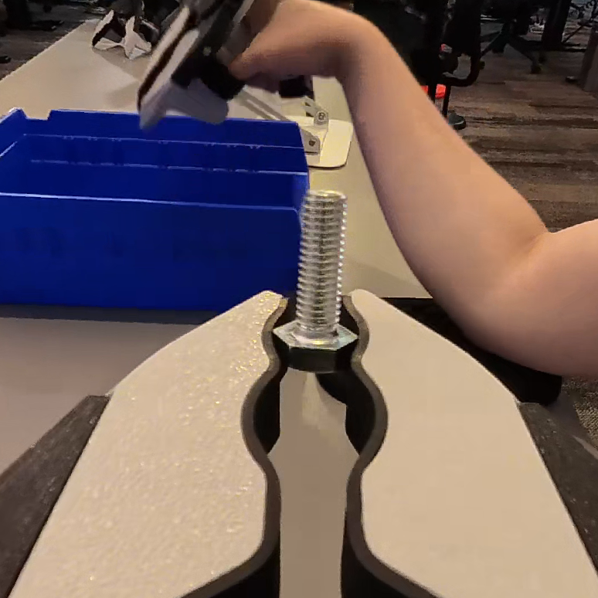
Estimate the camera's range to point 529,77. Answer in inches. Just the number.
165.8
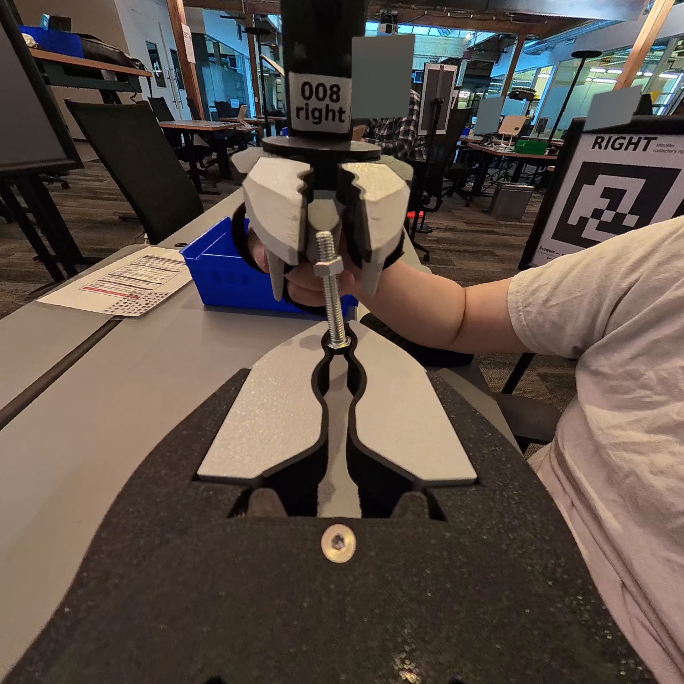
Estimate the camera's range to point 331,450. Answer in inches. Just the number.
12.5
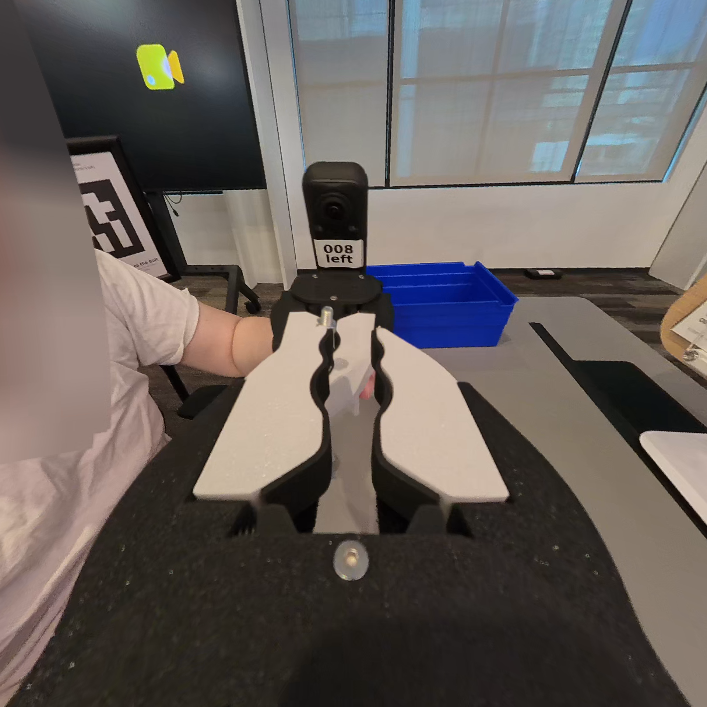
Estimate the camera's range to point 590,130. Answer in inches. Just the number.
91.7
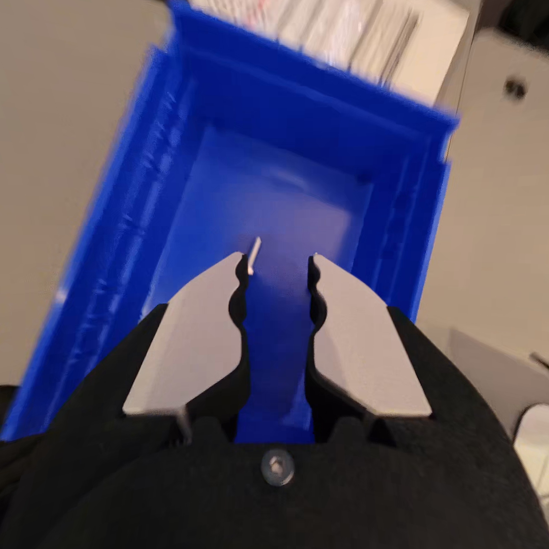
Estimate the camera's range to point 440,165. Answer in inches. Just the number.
7.8
